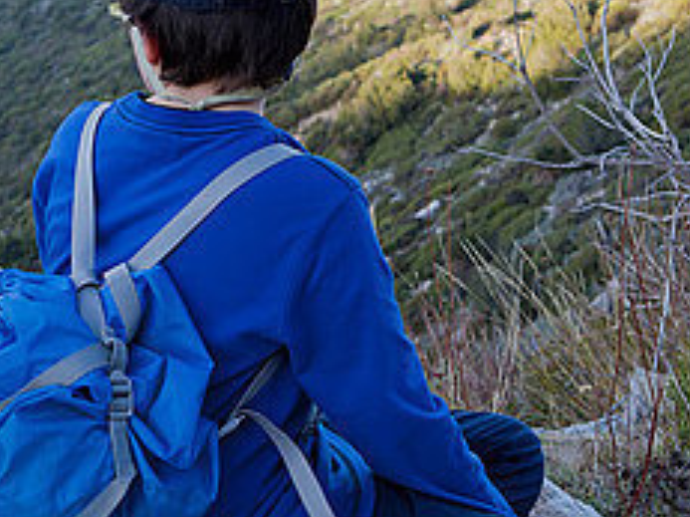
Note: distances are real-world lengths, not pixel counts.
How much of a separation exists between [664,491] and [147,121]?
6.24 feet

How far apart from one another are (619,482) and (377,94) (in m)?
13.2

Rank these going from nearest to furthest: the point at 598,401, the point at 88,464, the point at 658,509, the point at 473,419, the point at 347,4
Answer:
the point at 88,464 < the point at 473,419 < the point at 658,509 < the point at 598,401 < the point at 347,4

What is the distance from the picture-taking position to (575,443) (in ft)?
10.3

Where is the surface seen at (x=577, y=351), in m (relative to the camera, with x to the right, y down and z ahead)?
(0.80, 0.31, 3.78)

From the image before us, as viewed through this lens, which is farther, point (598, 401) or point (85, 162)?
point (598, 401)

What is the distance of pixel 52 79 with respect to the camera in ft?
91.0

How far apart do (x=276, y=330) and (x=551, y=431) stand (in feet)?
6.25

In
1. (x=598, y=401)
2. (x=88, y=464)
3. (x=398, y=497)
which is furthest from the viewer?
(x=598, y=401)

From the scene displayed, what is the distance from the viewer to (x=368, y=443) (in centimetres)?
163

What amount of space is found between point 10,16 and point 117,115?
3603cm

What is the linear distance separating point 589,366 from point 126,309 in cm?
243

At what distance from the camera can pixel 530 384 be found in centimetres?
386

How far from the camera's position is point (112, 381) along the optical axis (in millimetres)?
1472

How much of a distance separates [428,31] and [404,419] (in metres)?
17.2

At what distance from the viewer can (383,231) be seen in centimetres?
1086

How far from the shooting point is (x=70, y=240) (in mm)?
1726

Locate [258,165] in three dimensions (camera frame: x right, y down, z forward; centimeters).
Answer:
(-13, -14, 151)

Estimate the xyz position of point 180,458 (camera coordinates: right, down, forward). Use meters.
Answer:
(-0.23, 0.27, 1.47)

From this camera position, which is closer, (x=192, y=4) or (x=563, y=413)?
(x=192, y=4)

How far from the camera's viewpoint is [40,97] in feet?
87.1

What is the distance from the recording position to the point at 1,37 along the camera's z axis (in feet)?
109

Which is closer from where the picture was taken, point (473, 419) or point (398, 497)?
point (398, 497)
